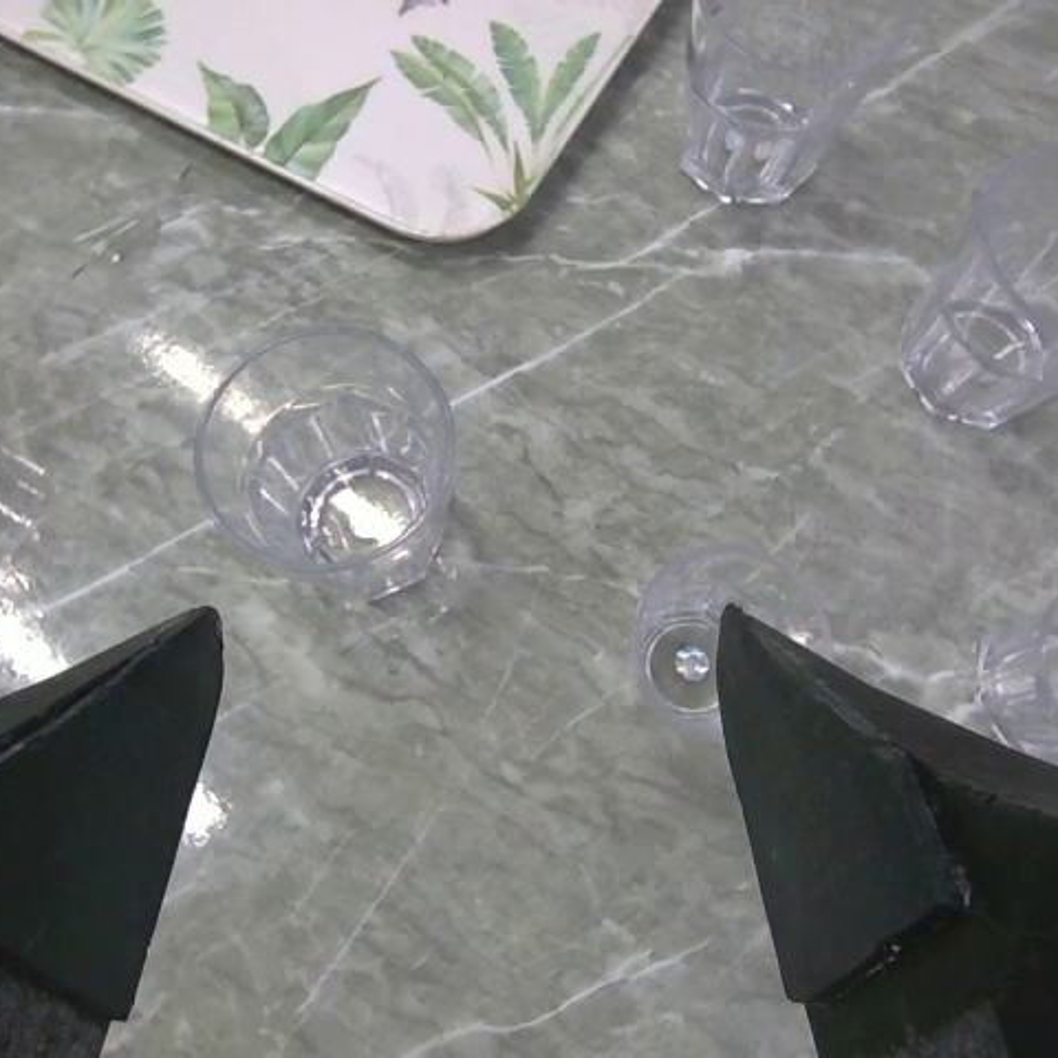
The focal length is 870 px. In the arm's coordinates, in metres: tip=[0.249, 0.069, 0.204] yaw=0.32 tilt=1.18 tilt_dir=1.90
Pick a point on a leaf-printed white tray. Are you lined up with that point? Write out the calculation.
Leaf-printed white tray: at (422, 115)
Where the gripper would land if lowered straight down: (494, 724)
Offset right in the picture ≈ -0.036 m
Offset up in the picture ≈ 0.283 m
Picture right, in the arm's axes = (cos(yaw), sin(yaw)) = (cos(0.32), sin(0.32)) = (0.949, 0.315)
Picture up, in the arm's axes = (-sin(yaw), cos(yaw)) = (-0.315, 0.949)
Move = offset right × picture right + offset up × picture up = -0.036 × (0.949, 0.315) + 0.283 × (-0.315, 0.949) = (-0.123, 0.257) m
New position = tip + move = (0.249, 0.069) + (-0.123, 0.257) = (0.126, 0.326) m
Distance to move = √((-0.123)² + 0.257²) = 0.285 m
Lined up (within 0.02 m)? 0.285 ≥ 0.02, so no
